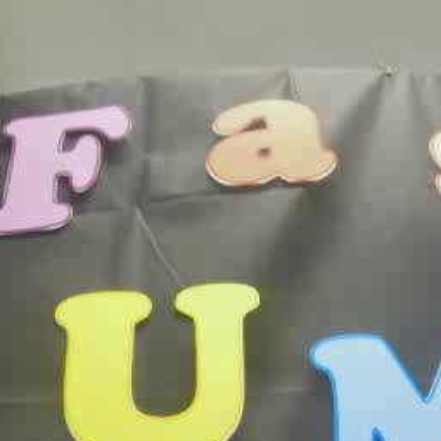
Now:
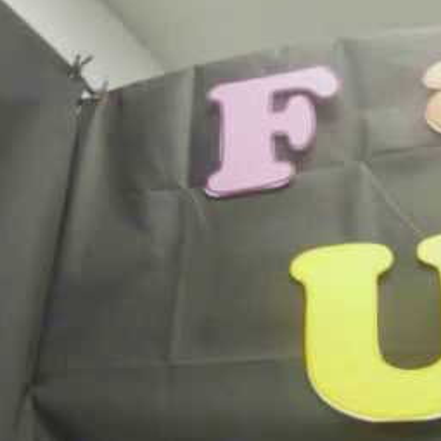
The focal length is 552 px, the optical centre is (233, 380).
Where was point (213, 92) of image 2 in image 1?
[9, 126]
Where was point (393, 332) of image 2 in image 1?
[146, 380]
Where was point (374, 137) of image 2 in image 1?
[154, 182]
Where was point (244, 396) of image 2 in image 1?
[8, 437]
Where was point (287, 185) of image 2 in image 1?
[63, 228]
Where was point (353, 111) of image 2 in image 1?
[139, 154]
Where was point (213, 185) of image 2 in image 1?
out of view
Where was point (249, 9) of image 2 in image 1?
[81, 30]
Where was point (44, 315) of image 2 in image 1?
out of view
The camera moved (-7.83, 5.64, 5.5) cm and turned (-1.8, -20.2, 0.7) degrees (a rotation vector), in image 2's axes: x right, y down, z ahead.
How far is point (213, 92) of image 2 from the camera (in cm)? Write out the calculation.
Match in image 1: (9, 126)
Lens distortion: too large to triangulate
Depth by eye ~ 118.5 cm
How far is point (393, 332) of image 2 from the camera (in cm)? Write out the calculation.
Match in image 1: (146, 380)
Lens distortion: too large to triangulate
Depth by eye ~ 87.7 cm
